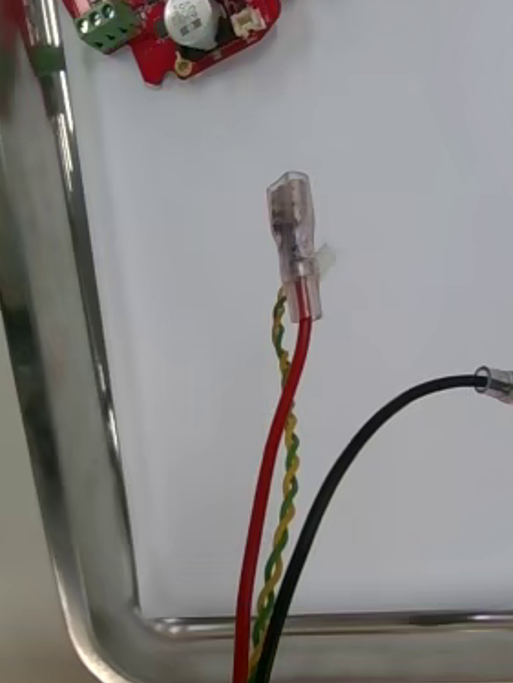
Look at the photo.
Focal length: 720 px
spatial distance the tray @ x=26, y=391 to the spot at x=265, y=378 - 8.5 centimetres
spatial distance the spot at x=302, y=472 to the spot at x=218, y=117 - 13.0 centimetres
spatial distance the spot at x=199, y=298 to the spot at x=86, y=223 - 4.9 centimetres
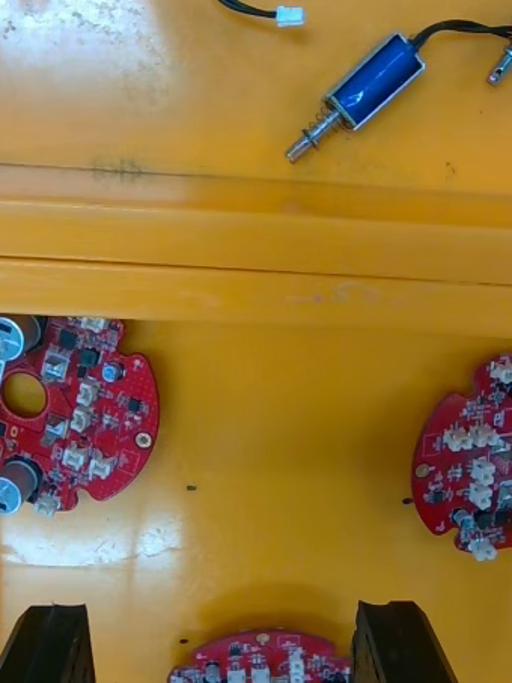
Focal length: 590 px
spatial distance the board bin @ x=286, y=509 to the spot at x=511, y=405 - 10.2 centimetres
spatial distance the spot at x=303, y=337 to the spot at x=357, y=313 - 7.1 centimetres
spatial distance the spot at x=285, y=253 to the spot at x=246, y=549 - 15.9 centimetres
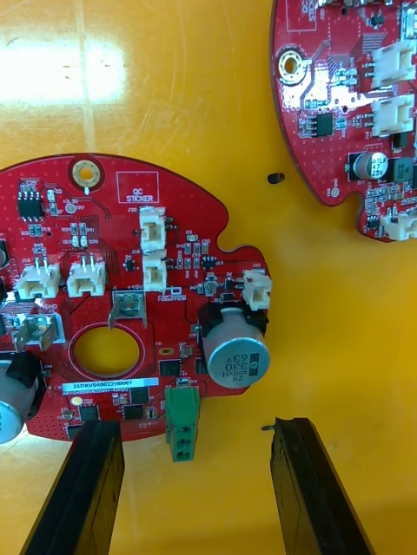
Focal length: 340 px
spatial distance the spot at x=69, y=309 to the round red circuit board @ x=130, y=295 - 1.7 centimetres
spatial distance the spot at x=136, y=92 to the spot at x=35, y=75 - 2.5 centimetres
spatial distance the spot at x=213, y=468 to the spot at x=394, y=159 - 11.5 centimetres
